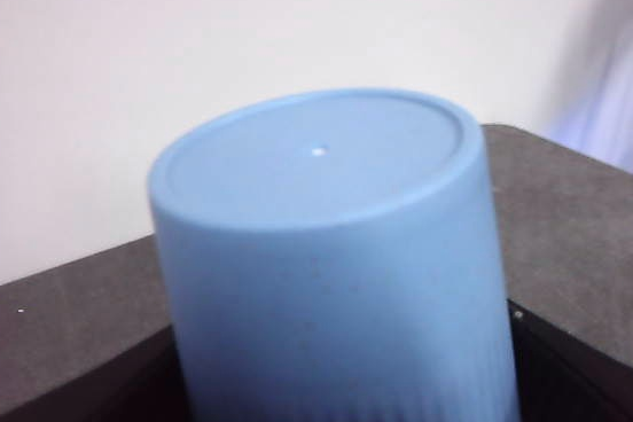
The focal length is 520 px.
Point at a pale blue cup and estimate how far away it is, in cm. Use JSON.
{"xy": [327, 226], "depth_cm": 7.1}
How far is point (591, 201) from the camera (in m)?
0.710
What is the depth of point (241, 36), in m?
0.591
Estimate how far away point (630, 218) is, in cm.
67.3
